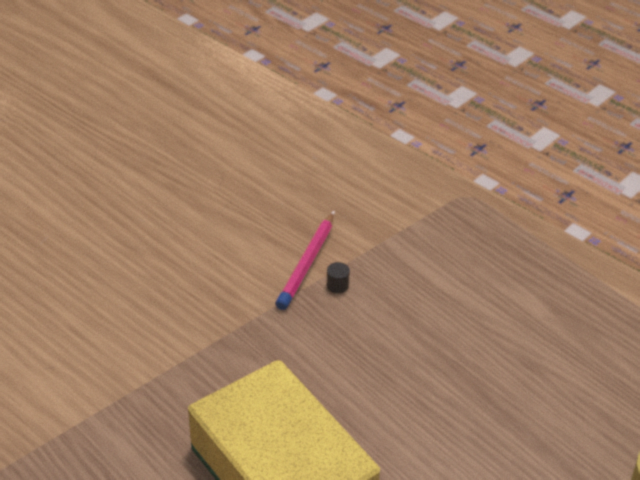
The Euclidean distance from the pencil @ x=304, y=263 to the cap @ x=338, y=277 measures 31 mm.
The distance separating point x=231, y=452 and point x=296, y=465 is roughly 37 mm.
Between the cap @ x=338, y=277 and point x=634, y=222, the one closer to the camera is the cap @ x=338, y=277.
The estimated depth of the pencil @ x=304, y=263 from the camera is 824 mm.
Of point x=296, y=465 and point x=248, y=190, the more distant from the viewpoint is point x=248, y=190.
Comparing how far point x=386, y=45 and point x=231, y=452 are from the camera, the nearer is point x=231, y=452.
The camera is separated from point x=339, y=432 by 679 mm.
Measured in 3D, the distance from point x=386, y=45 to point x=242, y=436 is 1842 mm.
